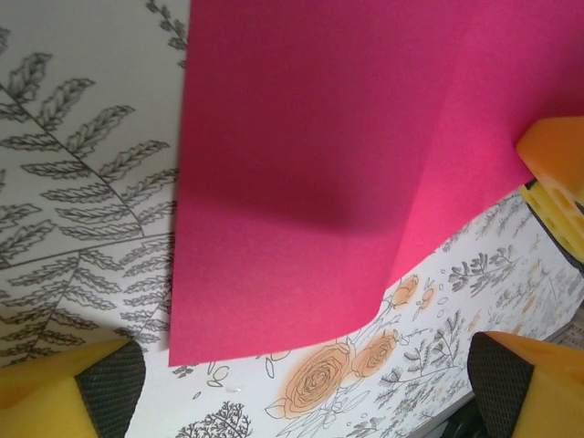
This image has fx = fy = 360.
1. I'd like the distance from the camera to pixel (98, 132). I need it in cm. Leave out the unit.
6.7
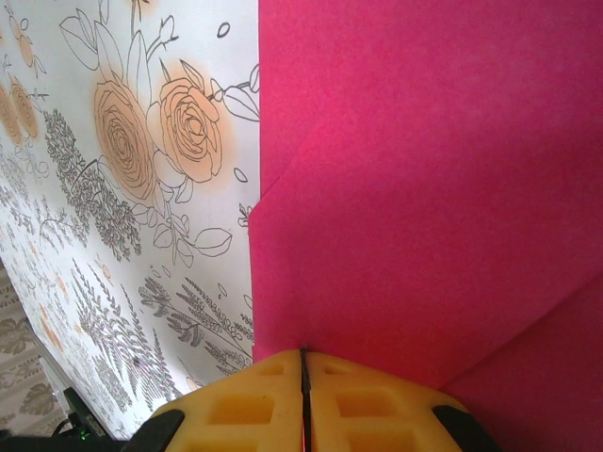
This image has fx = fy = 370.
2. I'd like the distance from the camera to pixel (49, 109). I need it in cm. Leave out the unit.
15.7
